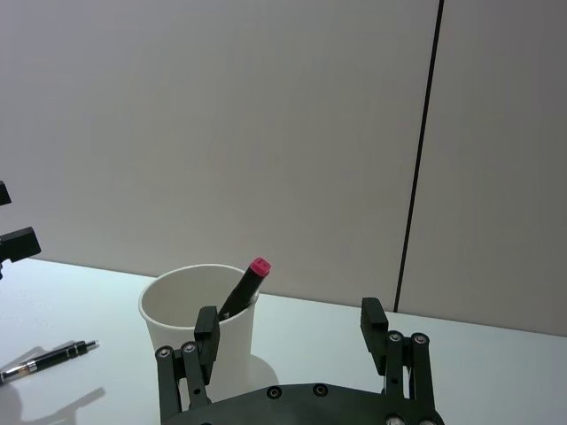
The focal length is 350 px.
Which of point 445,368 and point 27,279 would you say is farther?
point 27,279

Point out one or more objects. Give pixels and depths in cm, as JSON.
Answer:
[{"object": "cup", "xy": [181, 304], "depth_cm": 29.6}]

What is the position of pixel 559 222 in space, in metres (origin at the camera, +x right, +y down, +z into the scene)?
(0.282, 0.010, 0.351)

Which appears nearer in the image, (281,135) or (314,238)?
(281,135)

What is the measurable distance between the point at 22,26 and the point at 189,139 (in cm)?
24.2

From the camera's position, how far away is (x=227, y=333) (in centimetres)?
23.5

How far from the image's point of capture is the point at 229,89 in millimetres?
385

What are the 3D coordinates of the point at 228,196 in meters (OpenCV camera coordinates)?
(-0.066, -0.021, 0.433)

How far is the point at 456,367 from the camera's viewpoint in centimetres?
35.1

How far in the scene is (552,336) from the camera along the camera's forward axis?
393mm

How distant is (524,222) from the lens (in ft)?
1.178

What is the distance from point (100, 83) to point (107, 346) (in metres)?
0.307

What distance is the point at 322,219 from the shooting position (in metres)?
0.414

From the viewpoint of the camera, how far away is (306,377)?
339 mm

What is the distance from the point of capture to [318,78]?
1.177ft

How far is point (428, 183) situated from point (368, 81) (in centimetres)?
12.3

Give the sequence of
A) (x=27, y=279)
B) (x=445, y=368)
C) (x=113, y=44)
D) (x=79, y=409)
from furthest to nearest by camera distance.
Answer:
(x=27, y=279)
(x=113, y=44)
(x=445, y=368)
(x=79, y=409)

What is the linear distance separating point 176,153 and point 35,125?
8.15 inches
